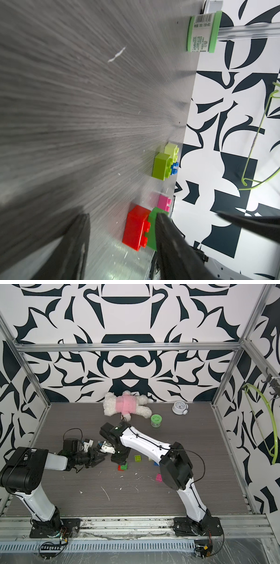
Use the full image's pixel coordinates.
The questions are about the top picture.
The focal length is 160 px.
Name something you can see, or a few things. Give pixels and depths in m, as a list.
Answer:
- red brick (134,226): 0.171 m

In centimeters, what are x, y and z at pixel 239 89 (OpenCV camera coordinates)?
(41.1, -19.9, 71.0)

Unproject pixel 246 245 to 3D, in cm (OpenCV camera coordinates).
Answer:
(45.0, 42.6, 75.6)

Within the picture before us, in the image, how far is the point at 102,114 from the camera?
0.09 m

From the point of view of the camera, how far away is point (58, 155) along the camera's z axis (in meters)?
0.07

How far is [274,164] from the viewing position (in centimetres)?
69.9

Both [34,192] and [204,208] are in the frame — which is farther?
[204,208]

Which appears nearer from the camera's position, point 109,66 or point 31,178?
point 31,178

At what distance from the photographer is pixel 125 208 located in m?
0.17

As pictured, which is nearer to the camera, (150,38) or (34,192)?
(34,192)

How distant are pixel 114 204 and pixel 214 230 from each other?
2.690 feet

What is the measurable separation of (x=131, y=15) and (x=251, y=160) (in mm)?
786

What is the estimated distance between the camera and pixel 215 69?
0.73 metres

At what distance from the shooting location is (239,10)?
589mm

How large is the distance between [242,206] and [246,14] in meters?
0.71

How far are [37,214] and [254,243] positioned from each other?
0.94 m

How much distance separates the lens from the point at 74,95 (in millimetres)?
68

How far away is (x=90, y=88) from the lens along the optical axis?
0.08m
